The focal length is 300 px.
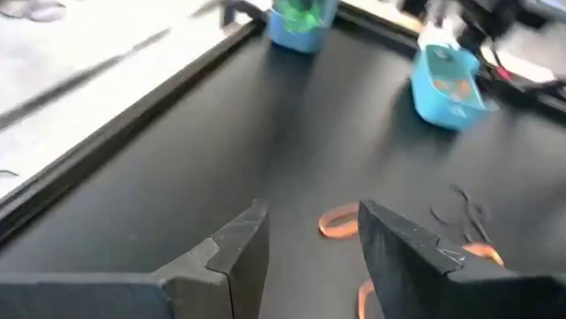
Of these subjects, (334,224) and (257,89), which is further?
(257,89)

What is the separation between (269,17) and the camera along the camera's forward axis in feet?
1.60

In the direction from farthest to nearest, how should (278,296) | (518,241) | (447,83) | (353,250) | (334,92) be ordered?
(447,83), (334,92), (518,241), (353,250), (278,296)

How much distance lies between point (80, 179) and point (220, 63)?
0.820ft

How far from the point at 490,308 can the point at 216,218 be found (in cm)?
28.0

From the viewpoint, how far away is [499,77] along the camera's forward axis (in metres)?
0.54

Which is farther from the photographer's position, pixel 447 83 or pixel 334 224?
pixel 447 83

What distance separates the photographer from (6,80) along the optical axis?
1.49 metres

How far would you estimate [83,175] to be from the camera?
12.18 inches

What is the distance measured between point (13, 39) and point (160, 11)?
33.10 inches

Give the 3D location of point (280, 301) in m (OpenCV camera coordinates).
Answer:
(-0.002, 0.128, 0.266)

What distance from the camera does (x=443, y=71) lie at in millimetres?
520

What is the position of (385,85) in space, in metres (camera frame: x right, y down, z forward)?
(0.173, -0.125, 0.496)

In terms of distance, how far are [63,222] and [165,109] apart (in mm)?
168

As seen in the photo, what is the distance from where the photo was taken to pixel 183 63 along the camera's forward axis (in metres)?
0.41

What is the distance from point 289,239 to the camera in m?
0.30

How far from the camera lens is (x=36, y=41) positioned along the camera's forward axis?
1.69 metres

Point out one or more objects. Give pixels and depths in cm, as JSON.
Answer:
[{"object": "raised rail", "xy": [120, 140], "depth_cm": 34.1}]
